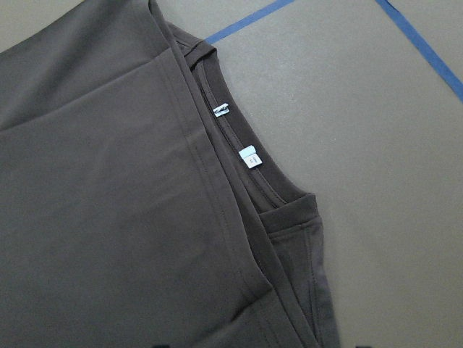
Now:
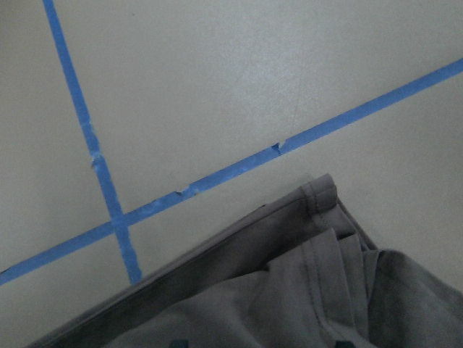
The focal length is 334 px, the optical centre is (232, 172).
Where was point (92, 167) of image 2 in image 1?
out of view
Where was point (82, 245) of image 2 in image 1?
out of view
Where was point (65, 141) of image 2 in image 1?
out of view
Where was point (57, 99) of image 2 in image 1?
out of view
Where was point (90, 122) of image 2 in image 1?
out of view
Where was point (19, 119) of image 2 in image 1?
out of view
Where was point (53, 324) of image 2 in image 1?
out of view
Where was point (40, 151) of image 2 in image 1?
out of view
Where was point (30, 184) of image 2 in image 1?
out of view
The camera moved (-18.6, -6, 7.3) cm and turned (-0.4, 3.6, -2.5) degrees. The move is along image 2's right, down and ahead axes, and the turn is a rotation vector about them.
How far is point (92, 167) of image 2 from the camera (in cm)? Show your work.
Same point in image 1: out of view, so can't triangulate
Depth by eye ≈ 26.8 cm
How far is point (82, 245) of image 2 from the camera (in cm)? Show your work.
Same point in image 1: out of view, so can't triangulate
Depth by eye ≈ 24.7 cm
